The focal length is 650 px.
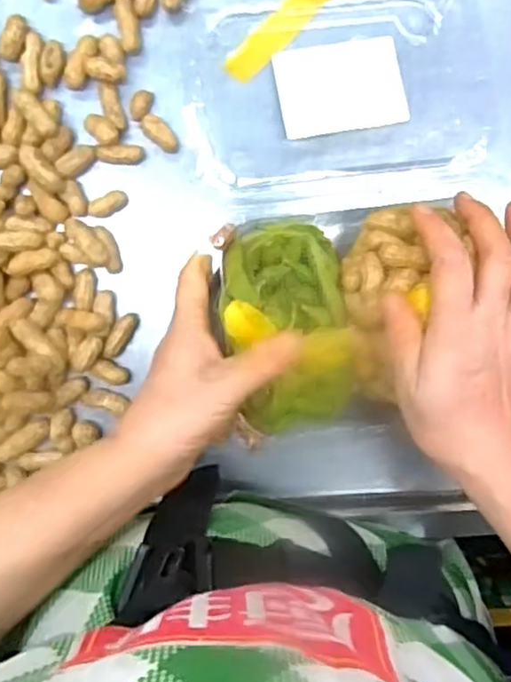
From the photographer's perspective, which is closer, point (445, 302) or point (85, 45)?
point (445, 302)

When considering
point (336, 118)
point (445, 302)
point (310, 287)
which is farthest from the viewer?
point (336, 118)

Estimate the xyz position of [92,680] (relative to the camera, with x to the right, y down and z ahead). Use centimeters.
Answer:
(-5.0, 10.4, 20.7)

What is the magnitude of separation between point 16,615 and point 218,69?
33.3 centimetres

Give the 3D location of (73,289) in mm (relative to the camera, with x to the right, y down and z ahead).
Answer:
(-118, -34, 429)

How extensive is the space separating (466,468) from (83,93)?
0.333 m

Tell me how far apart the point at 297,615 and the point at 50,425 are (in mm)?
248

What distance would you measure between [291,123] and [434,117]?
3.82 inches

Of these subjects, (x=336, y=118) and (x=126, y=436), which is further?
(x=336, y=118)

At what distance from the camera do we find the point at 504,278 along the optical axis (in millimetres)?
341

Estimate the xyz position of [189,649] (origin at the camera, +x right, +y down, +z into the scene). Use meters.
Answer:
(-0.021, 0.099, 0.214)

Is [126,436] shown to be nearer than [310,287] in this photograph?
Yes

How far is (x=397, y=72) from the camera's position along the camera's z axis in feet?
1.352

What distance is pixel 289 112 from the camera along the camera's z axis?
410mm

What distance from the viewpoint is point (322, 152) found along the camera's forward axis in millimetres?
432

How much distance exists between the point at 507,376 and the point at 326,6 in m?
0.264

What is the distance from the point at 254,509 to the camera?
0.394 metres

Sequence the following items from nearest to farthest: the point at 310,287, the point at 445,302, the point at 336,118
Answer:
the point at 445,302 → the point at 310,287 → the point at 336,118

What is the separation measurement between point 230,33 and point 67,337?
0.225 m

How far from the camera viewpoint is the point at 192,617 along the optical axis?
9.53 inches

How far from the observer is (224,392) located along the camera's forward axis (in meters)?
0.331

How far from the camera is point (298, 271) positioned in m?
0.367

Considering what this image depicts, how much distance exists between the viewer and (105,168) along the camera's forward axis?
43.5cm
